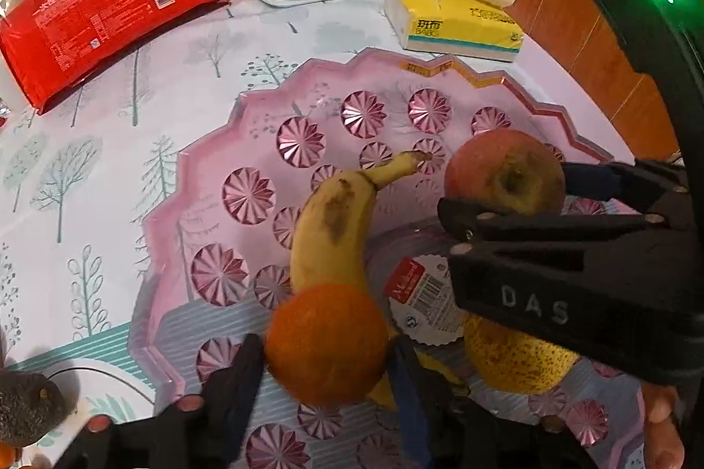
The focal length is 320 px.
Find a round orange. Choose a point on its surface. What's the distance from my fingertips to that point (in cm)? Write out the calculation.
Where the fingertips would meet: pixel (321, 346), depth ~ 13.1 cm
Round orange: pixel (328, 336), depth ~ 9.8 cm
Ahead = object depth - fingertip depth = 9.8 - 13.1 = -3.3 cm
Right of the fingertips ~ 0.2 cm
Down from the fingertips ~ -1.2 cm
Total distance = sqrt(ahead**2 + right**2 + down**2) = sqrt((-3.3)**2 + 0.2**2 + (-1.2)**2) = 3.5 cm
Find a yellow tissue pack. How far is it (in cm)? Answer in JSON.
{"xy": [441, 20], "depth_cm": 22.7}
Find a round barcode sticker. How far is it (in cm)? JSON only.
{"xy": [423, 310], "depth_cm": 17.4}
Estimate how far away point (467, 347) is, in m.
0.138
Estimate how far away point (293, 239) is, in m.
0.159
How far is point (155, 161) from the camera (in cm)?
22.5
